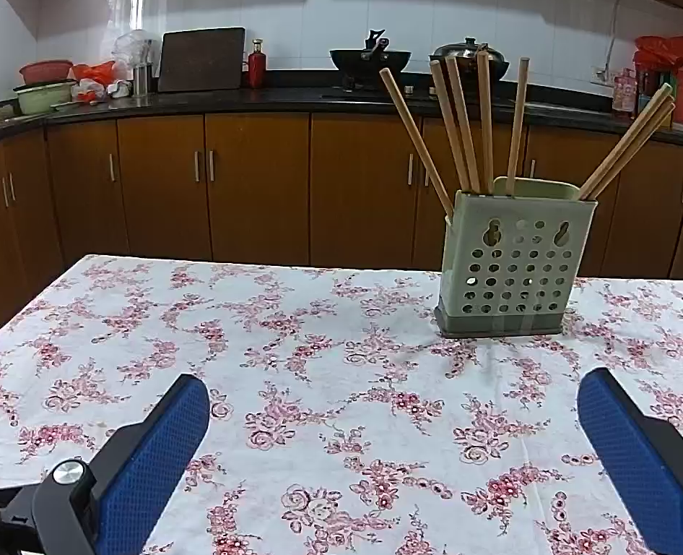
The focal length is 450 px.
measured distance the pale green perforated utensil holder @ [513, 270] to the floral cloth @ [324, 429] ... 22.0 centimeters
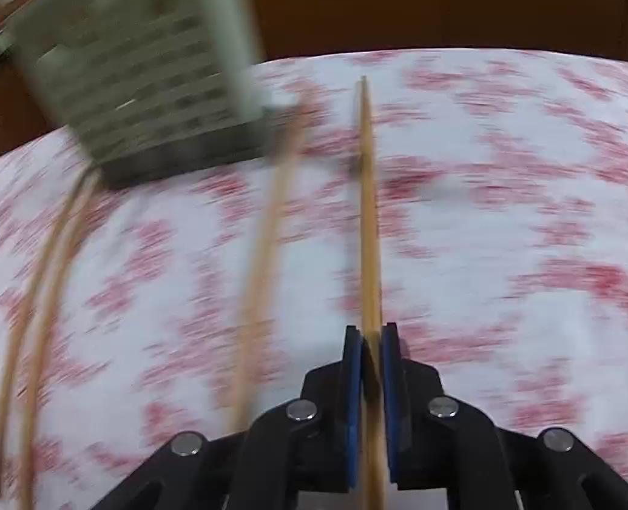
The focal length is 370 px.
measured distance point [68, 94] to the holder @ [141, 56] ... 5.7 centimeters
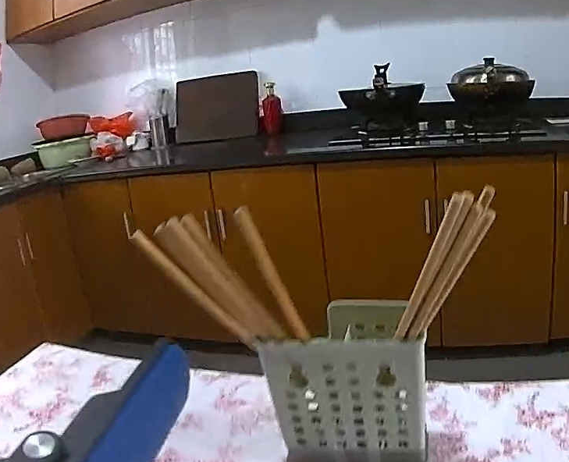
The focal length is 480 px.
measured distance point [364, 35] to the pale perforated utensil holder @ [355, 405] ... 183.3 centimeters
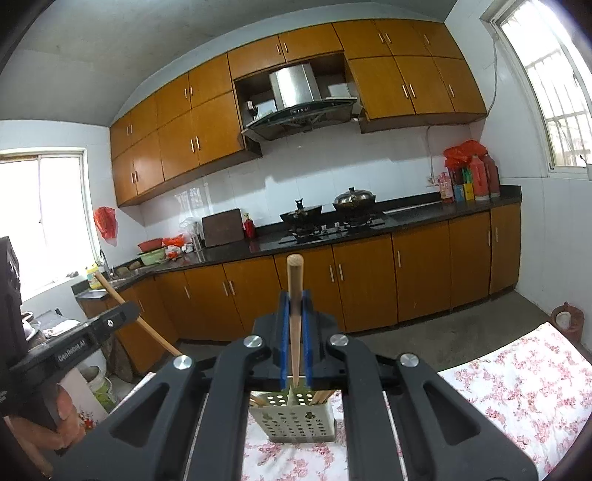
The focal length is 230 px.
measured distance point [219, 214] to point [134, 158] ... 109.4 centimeters
